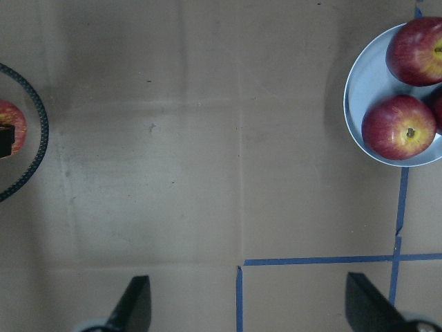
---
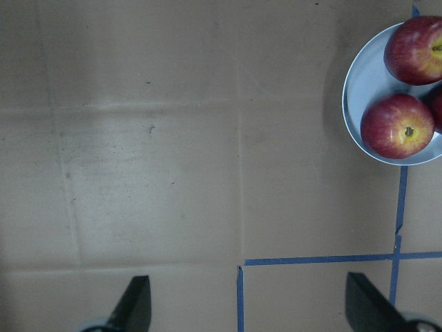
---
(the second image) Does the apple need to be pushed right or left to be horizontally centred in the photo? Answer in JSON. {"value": "left"}
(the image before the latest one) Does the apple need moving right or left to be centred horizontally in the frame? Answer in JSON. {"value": "left"}
